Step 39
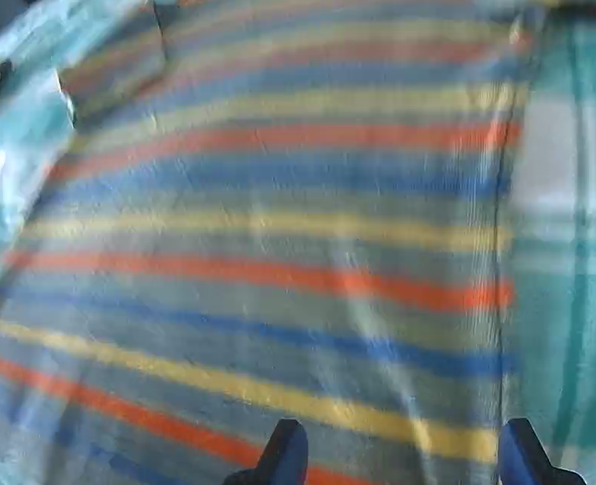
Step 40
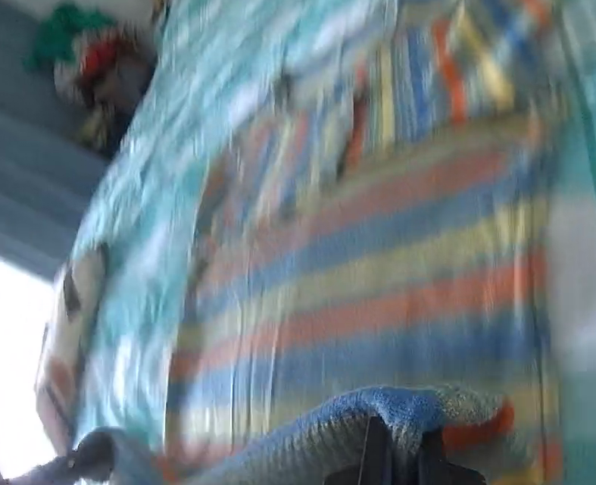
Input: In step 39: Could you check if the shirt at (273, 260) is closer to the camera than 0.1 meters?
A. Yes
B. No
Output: B
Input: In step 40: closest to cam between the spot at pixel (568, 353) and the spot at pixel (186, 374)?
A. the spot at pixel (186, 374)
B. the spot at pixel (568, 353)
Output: B
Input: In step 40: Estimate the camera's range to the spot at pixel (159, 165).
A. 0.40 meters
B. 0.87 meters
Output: B
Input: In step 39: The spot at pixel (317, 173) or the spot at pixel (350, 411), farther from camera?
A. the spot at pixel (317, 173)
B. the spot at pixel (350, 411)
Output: A
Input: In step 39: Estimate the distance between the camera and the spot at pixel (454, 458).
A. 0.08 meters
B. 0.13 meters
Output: B
